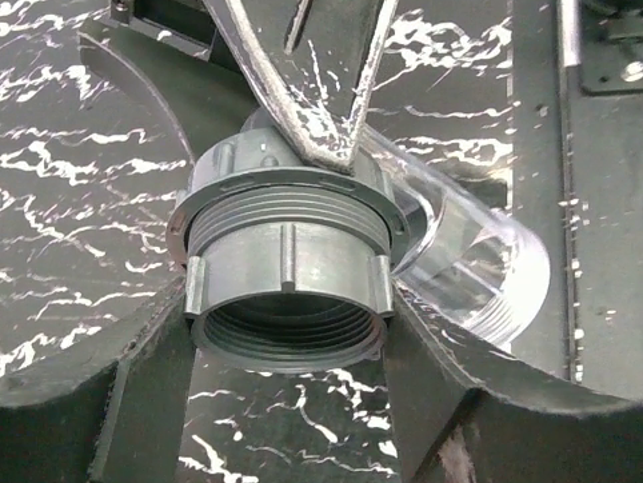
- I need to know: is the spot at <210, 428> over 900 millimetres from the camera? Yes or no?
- No
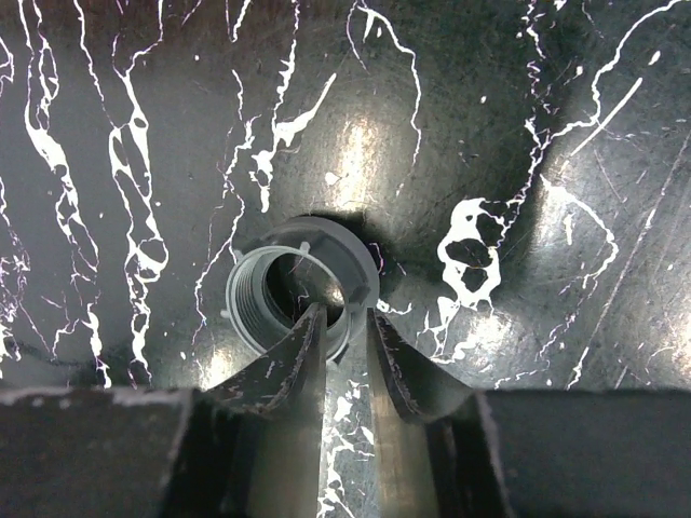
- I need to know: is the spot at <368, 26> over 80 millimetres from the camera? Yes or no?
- Yes
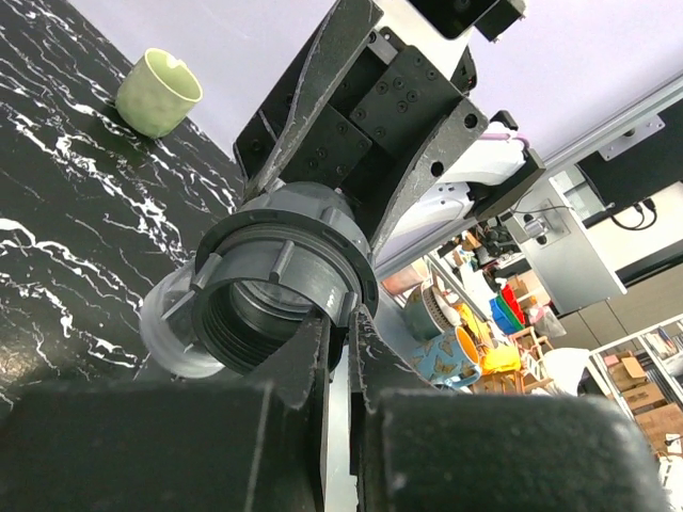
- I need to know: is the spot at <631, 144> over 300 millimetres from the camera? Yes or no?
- Yes
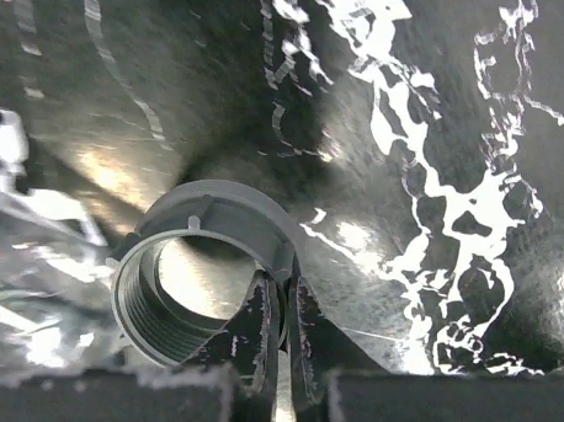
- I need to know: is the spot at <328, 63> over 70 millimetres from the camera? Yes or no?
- Yes
